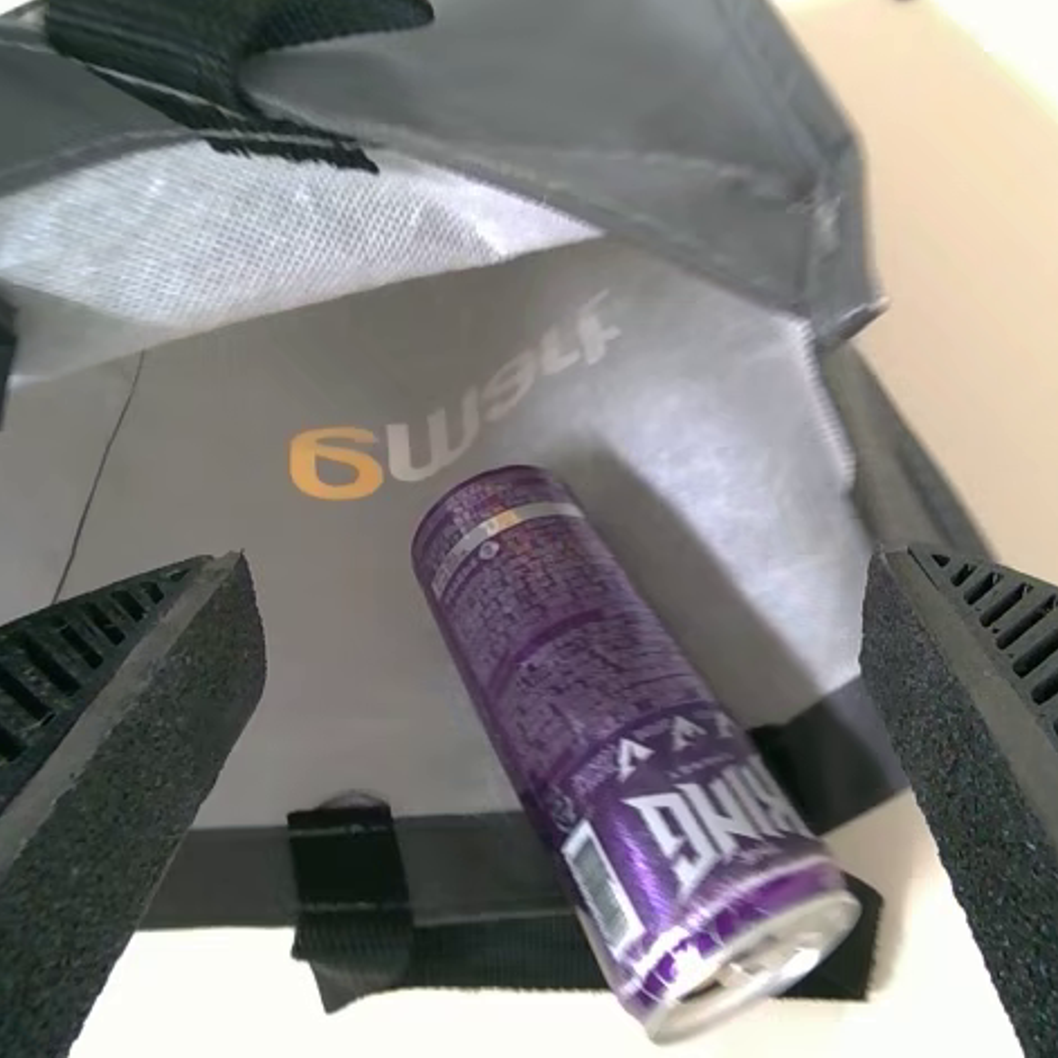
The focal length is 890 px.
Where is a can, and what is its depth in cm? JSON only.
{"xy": [614, 746], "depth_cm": 22.3}
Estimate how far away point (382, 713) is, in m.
0.288
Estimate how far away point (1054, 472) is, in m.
0.285
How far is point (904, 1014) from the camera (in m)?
0.240
